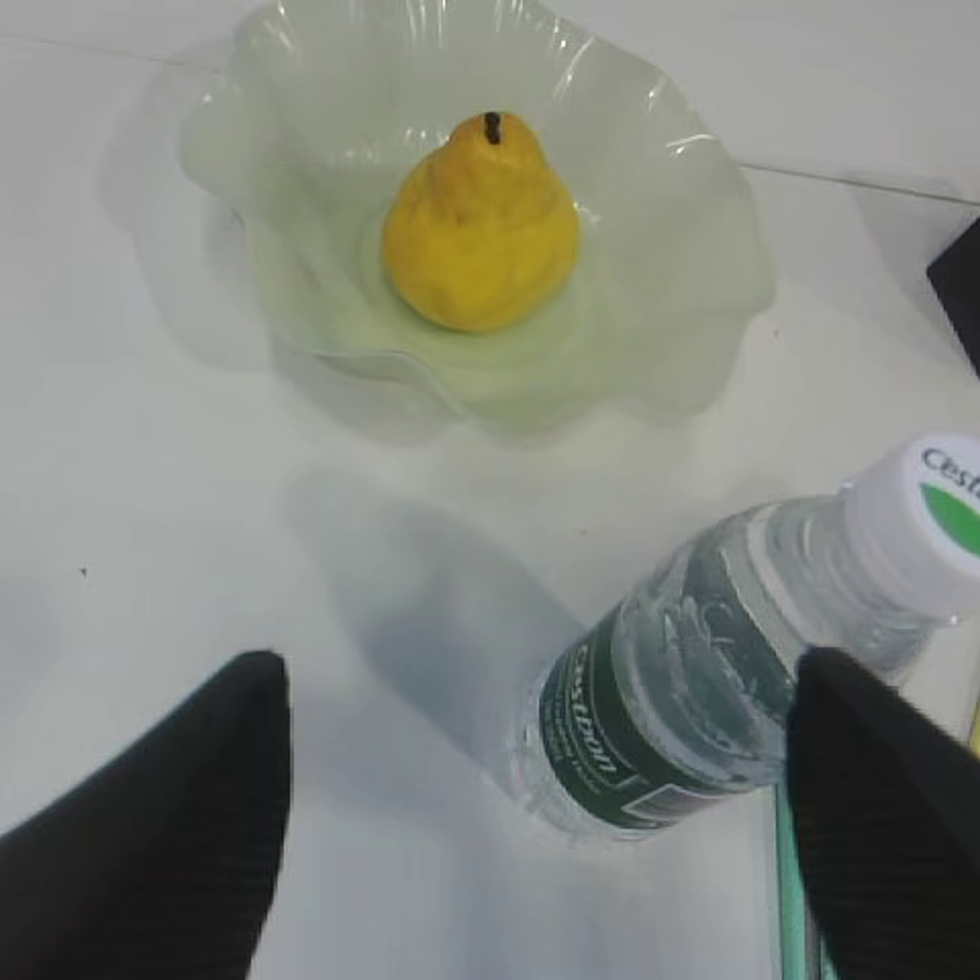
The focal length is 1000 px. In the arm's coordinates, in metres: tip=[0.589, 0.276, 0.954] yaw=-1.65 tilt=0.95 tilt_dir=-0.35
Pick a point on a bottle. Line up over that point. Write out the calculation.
Bottle: at (656, 719)
Going straight down, the gripper lands at: (275, 907)
Offset right in the image ≈ 0.069 m
Offset up in the image ≈ 0.035 m
Image right, in the arm's axes = (cos(yaw), sin(yaw)) = (cos(-1.65), sin(-1.65)) = (-0.079, -0.997)
Image up, in the arm's axes = (-sin(yaw), cos(yaw)) = (0.997, -0.079)
Move = offset right × image right + offset up × image up = 0.069 × (-0.079, -0.997) + 0.035 × (0.997, -0.079) = (0.029, -0.072) m
New position = tip + move = (0.589, 0.276) + (0.029, -0.072) = (0.618, 0.204) m
Distance to move = √(0.029² + (-0.072)²) = 0.078 m
Lined up before moving (within 0.02 m)? 0.078 ≥ 0.02, so no
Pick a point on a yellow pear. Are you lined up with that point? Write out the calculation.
Yellow pear: at (484, 229)
Going straight down, the gripper lands at: (275, 907)
Offset right in the image ≈ 0.032 m
Offset up in the image ≈ 0.210 m
Image right, in the arm's axes = (cos(yaw), sin(yaw)) = (cos(-1.65), sin(-1.65)) = (-0.079, -0.997)
Image up, in the arm's axes = (-sin(yaw), cos(yaw)) = (0.997, -0.079)
Move = offset right × image right + offset up × image up = 0.032 × (-0.079, -0.997) + 0.210 × (0.997, -0.079) = (0.207, -0.048) m
New position = tip + move = (0.589, 0.276) + (0.207, -0.048) = (0.796, 0.228) m
Distance to move = √(0.207² + (-0.048)²) = 0.212 m
Lined up (within 0.02 m)? 0.212 ≥ 0.02, so no
